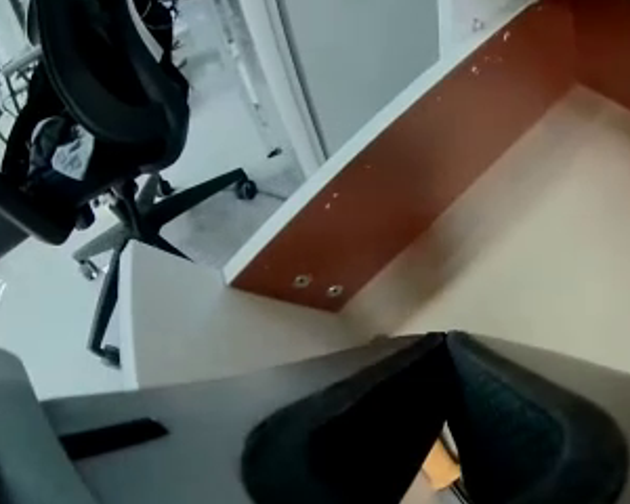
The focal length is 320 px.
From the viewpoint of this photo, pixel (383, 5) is 448 millimetres away.
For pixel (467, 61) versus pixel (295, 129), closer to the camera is pixel (467, 61).
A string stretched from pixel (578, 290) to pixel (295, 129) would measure 523 millimetres.
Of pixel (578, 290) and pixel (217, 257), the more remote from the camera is pixel (217, 257).
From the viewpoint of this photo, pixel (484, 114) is 163 millimetres away.
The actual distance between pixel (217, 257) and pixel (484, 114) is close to 1006 millimetres.
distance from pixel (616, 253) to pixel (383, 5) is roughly 547 millimetres
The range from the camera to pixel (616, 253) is 137 millimetres.
